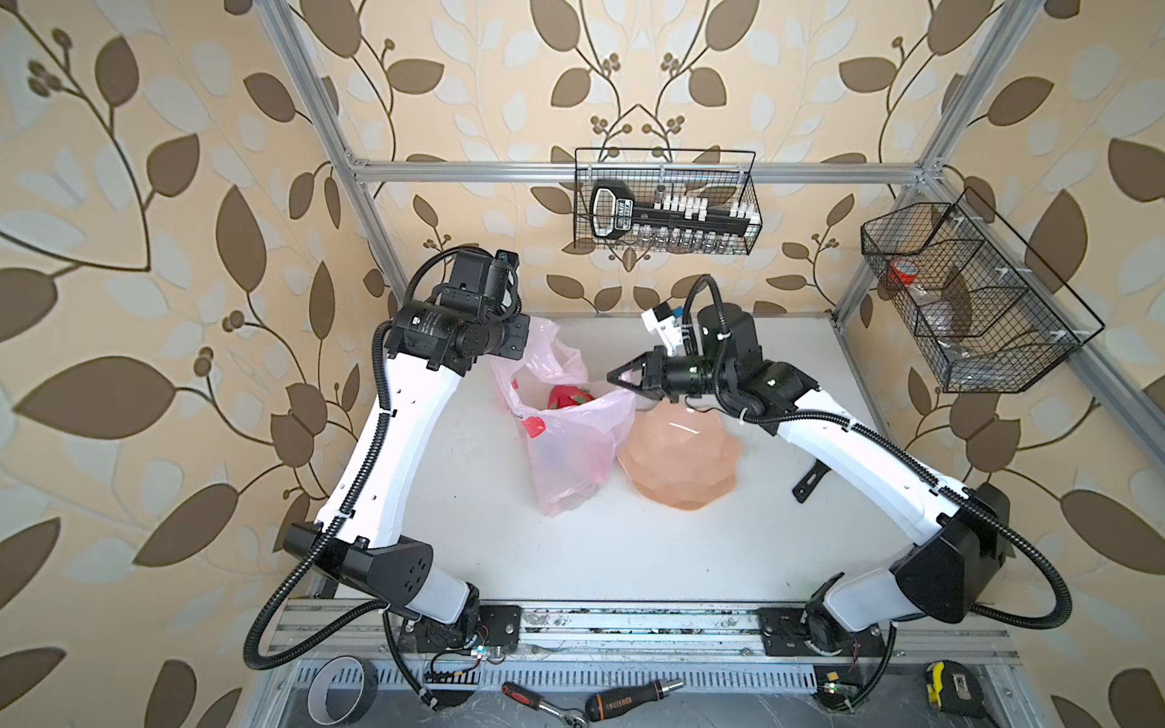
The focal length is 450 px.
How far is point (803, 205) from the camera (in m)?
0.980
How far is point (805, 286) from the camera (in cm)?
118.7
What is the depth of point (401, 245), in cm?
109.2
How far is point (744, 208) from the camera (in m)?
0.824
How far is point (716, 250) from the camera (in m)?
0.902
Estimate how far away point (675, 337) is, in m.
0.675
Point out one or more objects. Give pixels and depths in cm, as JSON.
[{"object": "black socket tool set", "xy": [614, 210], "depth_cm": 85.0}, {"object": "clear bottle with red cap", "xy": [938, 310], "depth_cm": 80.3}]
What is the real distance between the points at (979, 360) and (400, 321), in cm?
76.7
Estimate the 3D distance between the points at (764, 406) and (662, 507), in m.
0.390
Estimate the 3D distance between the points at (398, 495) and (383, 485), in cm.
2.4
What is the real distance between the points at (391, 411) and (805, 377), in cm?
47.1
